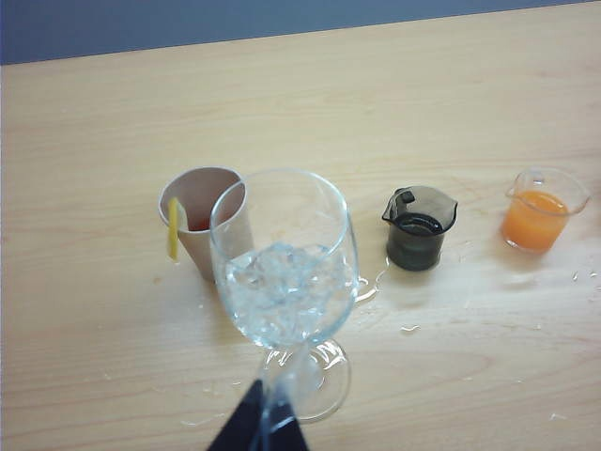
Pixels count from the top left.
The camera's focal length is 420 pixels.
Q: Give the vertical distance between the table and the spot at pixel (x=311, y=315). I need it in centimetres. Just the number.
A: 15.0
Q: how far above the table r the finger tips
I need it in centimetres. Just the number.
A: 25.1
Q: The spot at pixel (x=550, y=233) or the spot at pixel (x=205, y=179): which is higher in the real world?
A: spot at pixel (x=205, y=179)
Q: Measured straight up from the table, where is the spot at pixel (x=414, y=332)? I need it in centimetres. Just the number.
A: 0.0
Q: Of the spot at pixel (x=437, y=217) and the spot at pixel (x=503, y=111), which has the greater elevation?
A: spot at pixel (x=437, y=217)
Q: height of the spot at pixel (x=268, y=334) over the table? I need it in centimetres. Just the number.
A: 14.6
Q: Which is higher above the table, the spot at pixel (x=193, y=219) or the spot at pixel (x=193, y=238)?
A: spot at pixel (x=193, y=238)
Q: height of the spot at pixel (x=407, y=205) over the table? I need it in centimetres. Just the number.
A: 4.2
